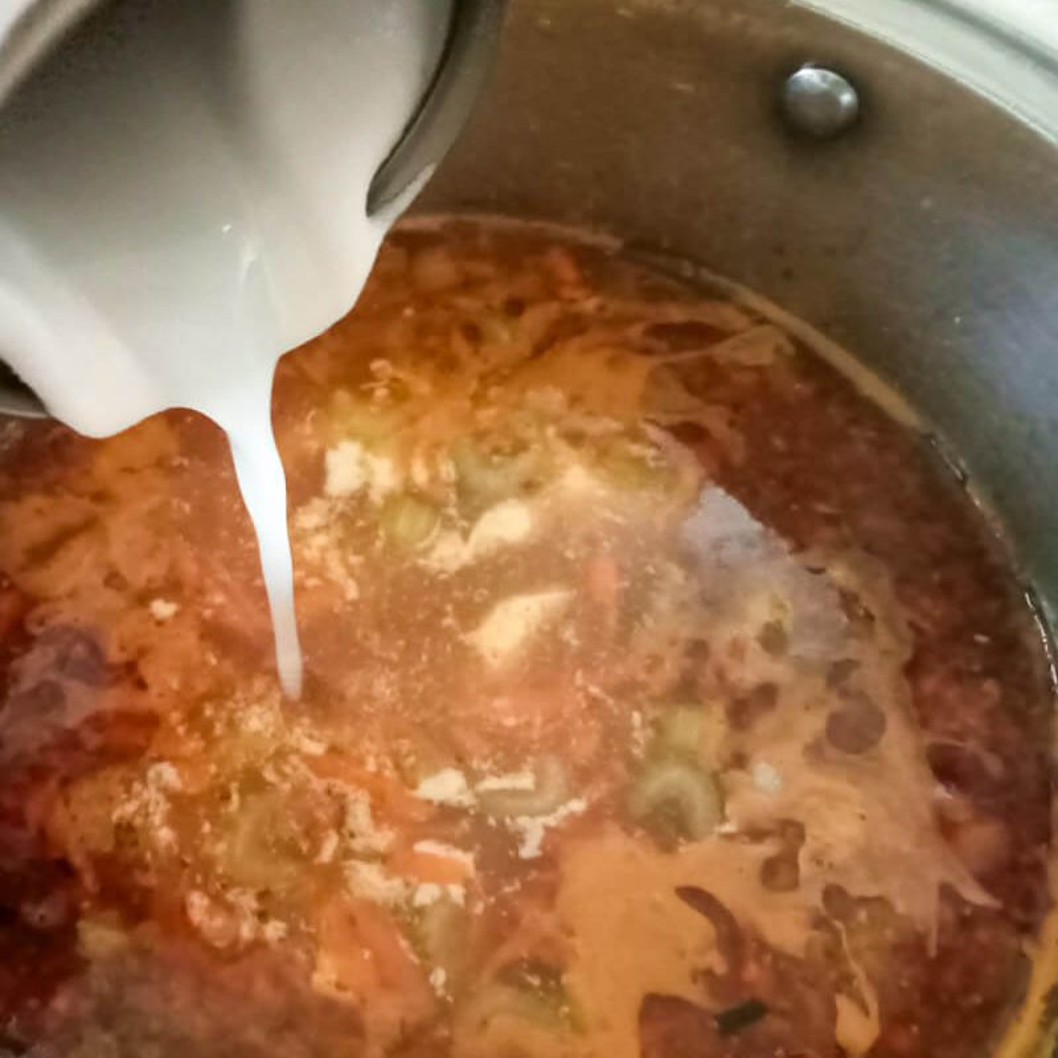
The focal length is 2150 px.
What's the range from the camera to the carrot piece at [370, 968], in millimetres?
The depth is 372 mm.

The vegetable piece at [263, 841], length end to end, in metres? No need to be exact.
Estimated 0.02 m.

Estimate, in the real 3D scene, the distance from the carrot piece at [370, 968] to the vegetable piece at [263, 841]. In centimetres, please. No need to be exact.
Roughly 3 cm in a straight line.

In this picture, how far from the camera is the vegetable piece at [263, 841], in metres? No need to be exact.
I'd say 0.38 m.

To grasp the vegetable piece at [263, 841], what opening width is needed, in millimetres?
About 13 mm, judging by the image.

